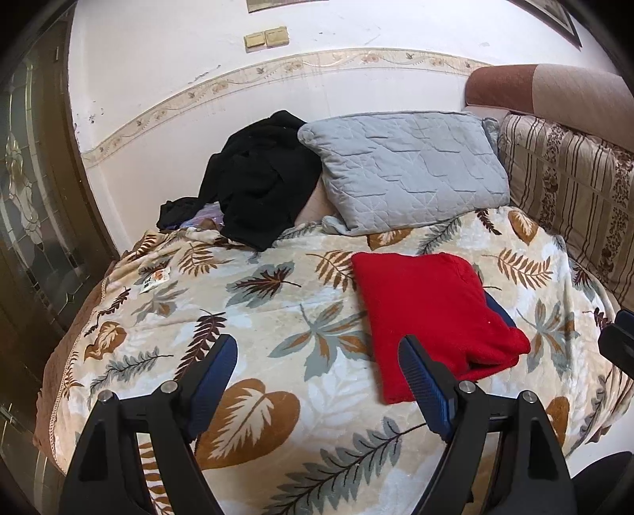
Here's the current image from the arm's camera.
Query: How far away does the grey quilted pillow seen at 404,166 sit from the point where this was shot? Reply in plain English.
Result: 54.4 centimeters.
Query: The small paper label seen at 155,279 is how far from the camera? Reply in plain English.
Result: I'd estimate 55.4 centimeters.
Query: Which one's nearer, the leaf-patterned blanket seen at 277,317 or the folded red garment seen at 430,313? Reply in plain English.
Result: The folded red garment is closest.
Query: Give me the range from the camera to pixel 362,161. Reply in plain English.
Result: Maybe 55.2 centimeters.
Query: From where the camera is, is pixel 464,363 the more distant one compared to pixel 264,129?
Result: no
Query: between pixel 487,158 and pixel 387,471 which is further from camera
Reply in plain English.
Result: Pixel 487,158 lies farther out.
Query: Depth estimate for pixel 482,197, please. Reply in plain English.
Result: I'd say 53.9 centimeters.
